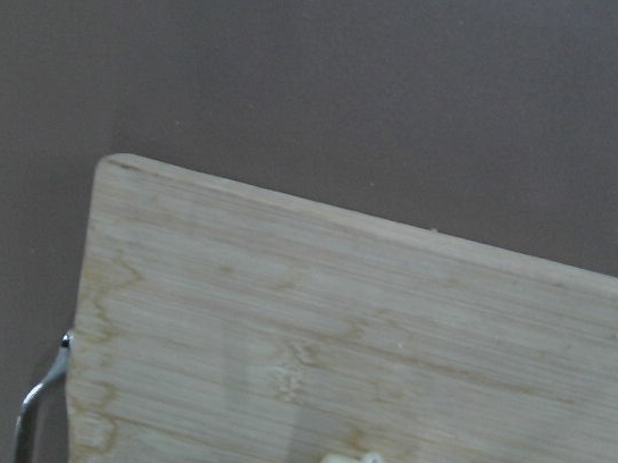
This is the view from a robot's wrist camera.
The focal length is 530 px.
Point [173, 16] lies at roughly seventeen centimetres from the camera.
Seen from the camera, point [479, 346] lies at a depth of sixteen centimetres.
The segment joining point [516, 56] and point [173, 16] has a length of eleven centimetres.
The distance from the camera to point [516, 56] is sixteen centimetres.
The camera's distance to point [568, 36] comes out to sixteen centimetres.
